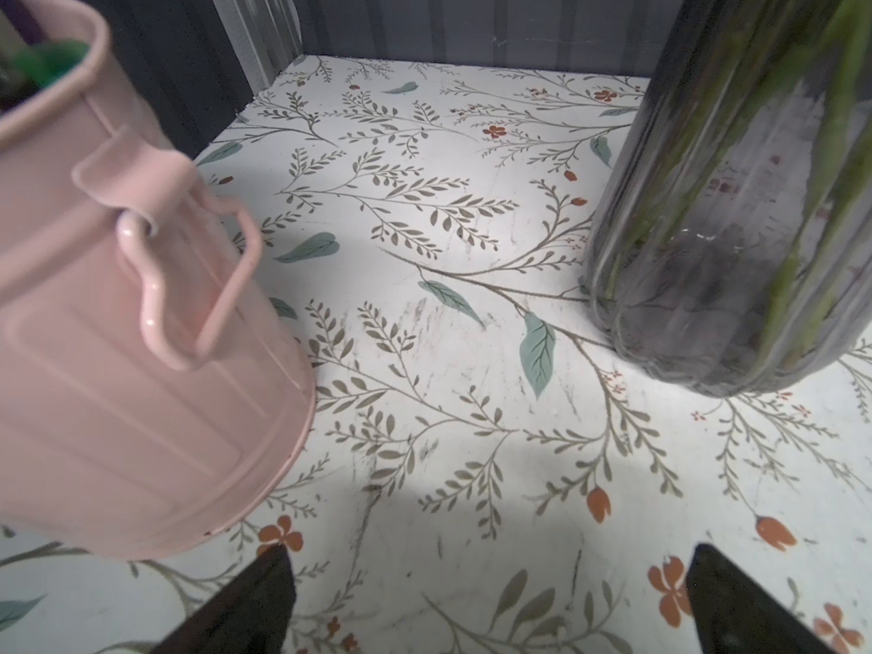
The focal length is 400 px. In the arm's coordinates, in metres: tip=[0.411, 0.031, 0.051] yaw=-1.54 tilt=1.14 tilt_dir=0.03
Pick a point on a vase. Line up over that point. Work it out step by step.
Vase: pixel (838, 96)
Going straight down, the gripper lands at: (489, 592)
Error right in the image ~ 0.078 m
Error up in the image ~ 0.074 m
Image right, in the arm's axes = (cos(yaw), sin(yaw)) = (cos(-1.54), sin(-1.54)) = (0.031, -1.000)
Image up, in the arm's axes = (-sin(yaw), cos(yaw)) = (1.000, 0.031)
Move = error right * image right + error up * image up = 0.078 * (0.031, -1.000) + 0.074 * (1.000, 0.031) = (0.076, -0.076) m
New position = tip + move = (0.411, 0.031) + (0.076, -0.076) = (0.487, -0.045) m
Distance to move = sqrt(0.076**2 + (-0.076)**2) = 0.107 m
Lined up before moving (within 0.02 m)? 0.107 >= 0.02, so no
